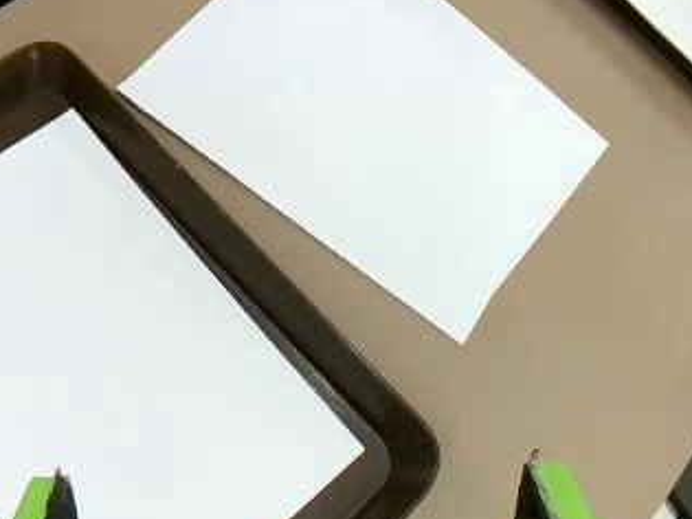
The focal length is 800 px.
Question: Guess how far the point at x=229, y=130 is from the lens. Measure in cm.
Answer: 54.2 centimetres

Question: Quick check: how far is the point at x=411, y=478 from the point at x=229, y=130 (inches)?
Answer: 10.4 inches

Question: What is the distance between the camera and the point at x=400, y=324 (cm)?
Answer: 52.5 centimetres

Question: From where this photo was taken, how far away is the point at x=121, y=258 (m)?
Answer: 0.482 metres

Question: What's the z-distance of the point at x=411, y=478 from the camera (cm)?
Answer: 46.9 centimetres

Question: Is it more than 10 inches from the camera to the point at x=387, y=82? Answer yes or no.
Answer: yes

